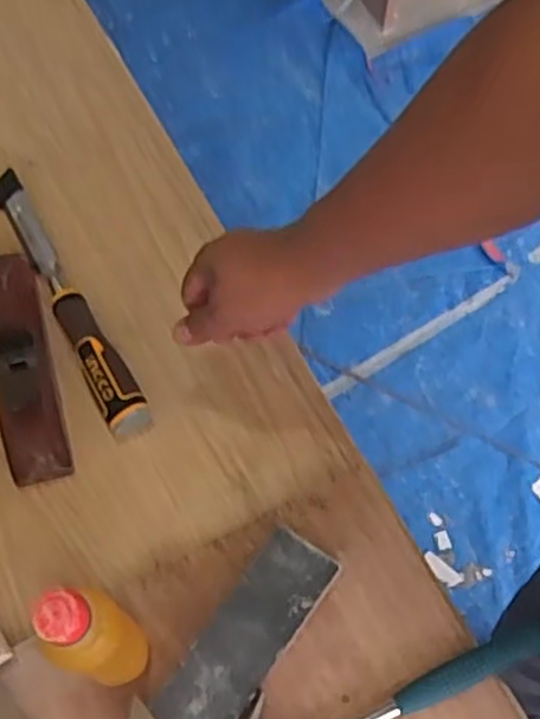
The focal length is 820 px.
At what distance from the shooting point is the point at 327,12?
1.623 meters

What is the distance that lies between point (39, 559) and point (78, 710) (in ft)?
0.400

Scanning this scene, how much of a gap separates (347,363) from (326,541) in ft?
2.481

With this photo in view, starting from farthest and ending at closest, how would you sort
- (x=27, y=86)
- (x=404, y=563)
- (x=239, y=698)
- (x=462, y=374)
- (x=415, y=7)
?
(x=415, y=7) → (x=462, y=374) → (x=27, y=86) → (x=404, y=563) → (x=239, y=698)

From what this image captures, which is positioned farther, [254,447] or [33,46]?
[33,46]

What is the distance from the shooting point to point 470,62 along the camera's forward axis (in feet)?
1.335

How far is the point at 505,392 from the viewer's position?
4.443 feet

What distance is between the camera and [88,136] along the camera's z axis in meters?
0.789

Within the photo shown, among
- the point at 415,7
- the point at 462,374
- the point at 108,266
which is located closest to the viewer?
the point at 108,266

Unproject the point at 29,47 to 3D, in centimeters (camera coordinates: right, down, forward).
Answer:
(-22.9, -29.1, 83.4)

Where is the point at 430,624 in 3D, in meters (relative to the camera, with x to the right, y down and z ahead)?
(0.121, 0.200, 0.601)

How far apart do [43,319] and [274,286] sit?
255 millimetres

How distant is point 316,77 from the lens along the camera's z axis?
5.182 feet

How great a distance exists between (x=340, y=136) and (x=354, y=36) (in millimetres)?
234

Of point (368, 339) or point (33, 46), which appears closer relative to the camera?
point (33, 46)

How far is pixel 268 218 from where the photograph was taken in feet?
4.743

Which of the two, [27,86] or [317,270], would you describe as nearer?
[317,270]

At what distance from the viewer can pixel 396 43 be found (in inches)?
65.46

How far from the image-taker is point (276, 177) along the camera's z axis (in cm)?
148.1

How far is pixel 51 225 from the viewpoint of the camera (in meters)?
0.750

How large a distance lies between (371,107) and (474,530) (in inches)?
31.04

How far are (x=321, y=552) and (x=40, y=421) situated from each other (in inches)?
9.57

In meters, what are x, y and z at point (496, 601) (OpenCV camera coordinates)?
(0.342, 0.364, 1.205)
